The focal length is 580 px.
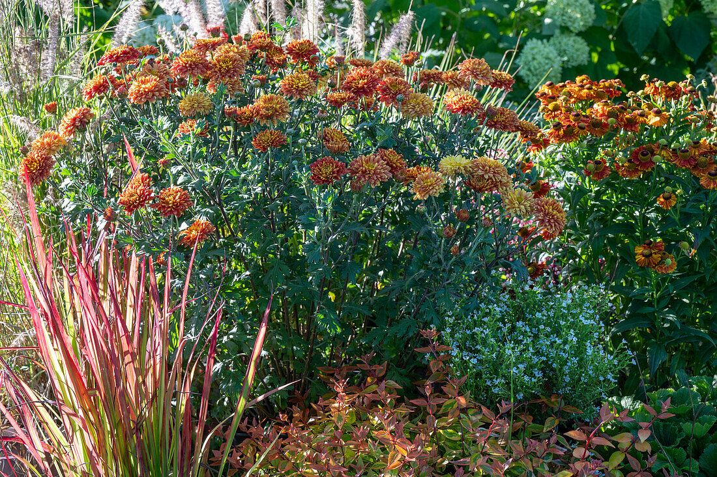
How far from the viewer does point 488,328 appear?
2.24 m

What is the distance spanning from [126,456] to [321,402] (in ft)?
2.21

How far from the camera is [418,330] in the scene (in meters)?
2.28

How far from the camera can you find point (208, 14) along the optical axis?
11.3ft

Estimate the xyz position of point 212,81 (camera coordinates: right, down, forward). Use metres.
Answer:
(-0.52, -0.56, 2.07)

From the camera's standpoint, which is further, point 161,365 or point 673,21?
point 673,21

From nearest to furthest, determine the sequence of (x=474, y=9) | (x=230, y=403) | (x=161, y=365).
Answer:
(x=161, y=365)
(x=230, y=403)
(x=474, y=9)

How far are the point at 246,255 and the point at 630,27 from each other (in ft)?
16.5

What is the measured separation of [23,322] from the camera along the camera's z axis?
2.70 m

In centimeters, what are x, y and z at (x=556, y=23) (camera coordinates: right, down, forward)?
(195, -212, 572)

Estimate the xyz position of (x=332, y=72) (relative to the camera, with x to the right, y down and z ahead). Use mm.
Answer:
(-111, -696, 2443)

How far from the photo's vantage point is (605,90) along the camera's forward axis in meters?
2.80

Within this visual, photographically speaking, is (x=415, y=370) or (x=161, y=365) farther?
(x=415, y=370)

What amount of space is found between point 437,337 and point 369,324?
491mm

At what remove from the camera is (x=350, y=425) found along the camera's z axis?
1.94m

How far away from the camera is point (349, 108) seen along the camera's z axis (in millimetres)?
2357

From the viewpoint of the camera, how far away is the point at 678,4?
21.6 ft

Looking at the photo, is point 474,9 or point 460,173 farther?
point 474,9

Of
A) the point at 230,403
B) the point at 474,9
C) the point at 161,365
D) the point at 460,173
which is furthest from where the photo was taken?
the point at 474,9

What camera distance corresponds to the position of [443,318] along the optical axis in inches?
89.3

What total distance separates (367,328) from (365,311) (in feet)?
1.56

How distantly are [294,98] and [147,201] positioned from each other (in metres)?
0.63

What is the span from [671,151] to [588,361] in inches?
38.5
